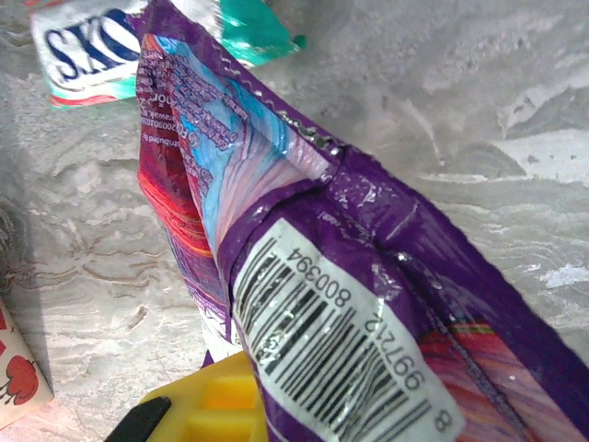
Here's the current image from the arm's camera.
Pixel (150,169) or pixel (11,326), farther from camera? pixel (11,326)
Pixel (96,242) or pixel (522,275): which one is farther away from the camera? pixel (96,242)
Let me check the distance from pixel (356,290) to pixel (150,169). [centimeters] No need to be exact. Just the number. 6
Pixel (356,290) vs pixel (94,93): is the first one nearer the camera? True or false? true
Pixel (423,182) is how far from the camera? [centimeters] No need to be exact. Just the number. 15
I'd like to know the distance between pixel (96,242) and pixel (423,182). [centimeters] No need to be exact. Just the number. 20
